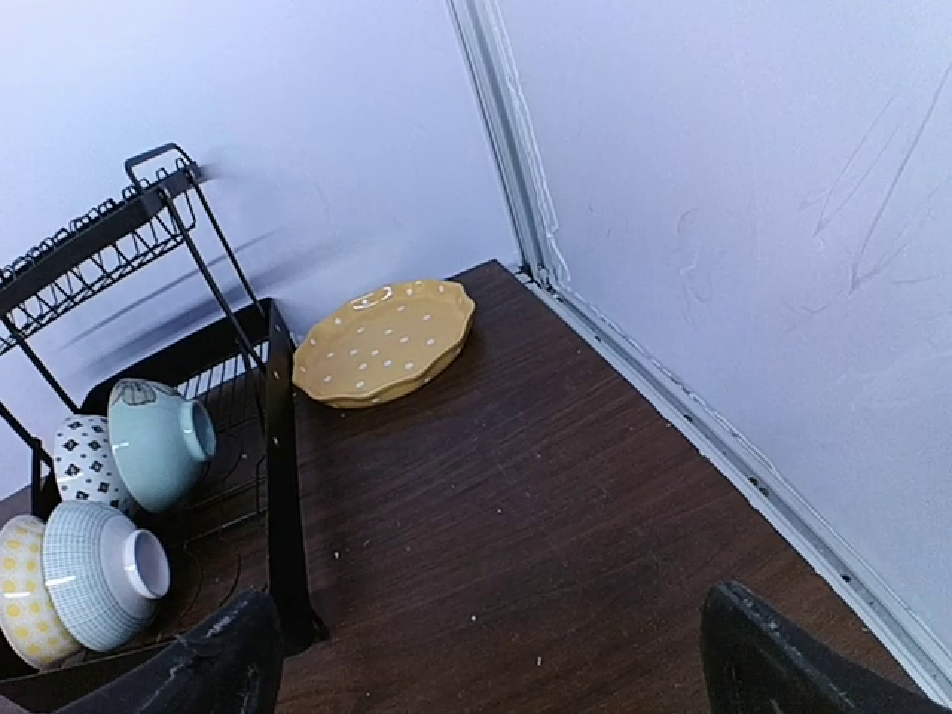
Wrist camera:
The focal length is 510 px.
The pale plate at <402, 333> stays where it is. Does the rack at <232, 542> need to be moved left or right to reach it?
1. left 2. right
2

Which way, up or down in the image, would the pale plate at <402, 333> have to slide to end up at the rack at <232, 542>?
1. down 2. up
1

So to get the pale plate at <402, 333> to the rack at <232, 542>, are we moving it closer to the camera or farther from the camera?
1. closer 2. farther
1

